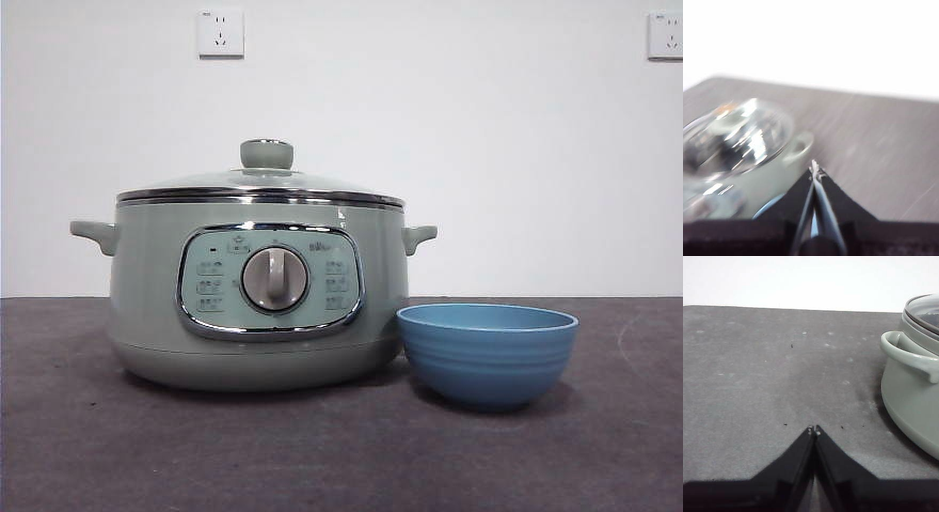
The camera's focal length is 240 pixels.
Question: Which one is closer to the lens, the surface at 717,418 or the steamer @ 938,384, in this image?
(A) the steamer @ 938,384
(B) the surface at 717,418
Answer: (A) the steamer @ 938,384

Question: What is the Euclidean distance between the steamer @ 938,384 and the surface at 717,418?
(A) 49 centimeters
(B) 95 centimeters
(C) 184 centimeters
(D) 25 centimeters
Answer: (D) 25 centimeters

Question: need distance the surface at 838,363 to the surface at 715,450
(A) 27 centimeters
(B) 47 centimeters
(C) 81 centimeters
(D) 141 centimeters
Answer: (A) 27 centimeters

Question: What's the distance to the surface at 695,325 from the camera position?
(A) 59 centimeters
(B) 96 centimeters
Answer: (A) 59 centimeters

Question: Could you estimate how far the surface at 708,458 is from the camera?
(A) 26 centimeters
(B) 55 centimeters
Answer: (A) 26 centimeters

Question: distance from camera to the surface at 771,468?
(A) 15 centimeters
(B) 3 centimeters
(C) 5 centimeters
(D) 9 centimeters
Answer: (D) 9 centimeters

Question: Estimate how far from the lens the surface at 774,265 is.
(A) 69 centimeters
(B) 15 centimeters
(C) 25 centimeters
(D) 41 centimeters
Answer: (A) 69 centimeters

